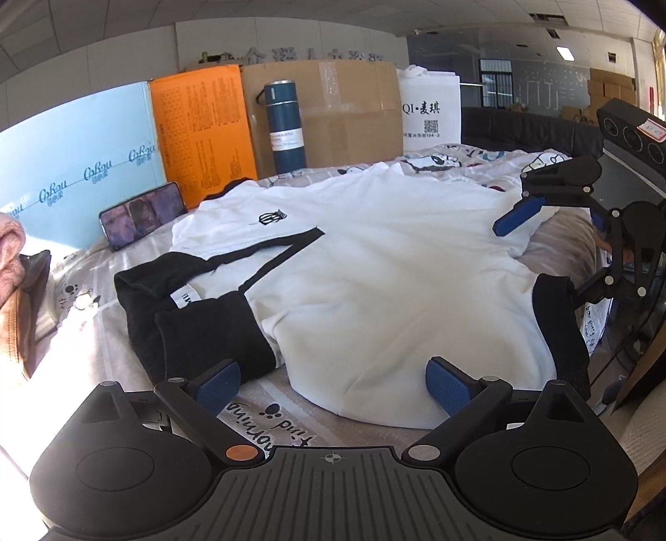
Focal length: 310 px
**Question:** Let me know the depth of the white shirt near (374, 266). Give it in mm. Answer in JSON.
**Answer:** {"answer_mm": 246}

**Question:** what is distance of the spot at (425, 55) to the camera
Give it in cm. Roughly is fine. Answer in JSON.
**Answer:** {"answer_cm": 494}

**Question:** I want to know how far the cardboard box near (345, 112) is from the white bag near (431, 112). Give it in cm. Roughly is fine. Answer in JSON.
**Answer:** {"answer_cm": 31}

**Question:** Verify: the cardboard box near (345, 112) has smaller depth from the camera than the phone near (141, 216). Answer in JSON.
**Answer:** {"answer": false}

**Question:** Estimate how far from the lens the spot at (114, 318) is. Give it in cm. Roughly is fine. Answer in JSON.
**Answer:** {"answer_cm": 23}

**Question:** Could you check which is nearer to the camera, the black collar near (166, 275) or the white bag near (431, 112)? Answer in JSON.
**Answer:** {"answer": "black collar"}

